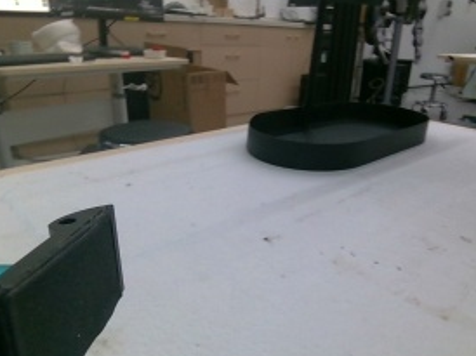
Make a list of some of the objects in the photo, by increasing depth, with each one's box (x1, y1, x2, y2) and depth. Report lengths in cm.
black oval tray: [247, 102, 429, 170], 53.6 cm
black round stool: [99, 120, 193, 149], 124.8 cm
cardboard box: [149, 64, 236, 132], 227.6 cm
black round stool: [412, 73, 450, 120], 404.7 cm
cardboard box: [452, 63, 469, 87], 410.6 cm

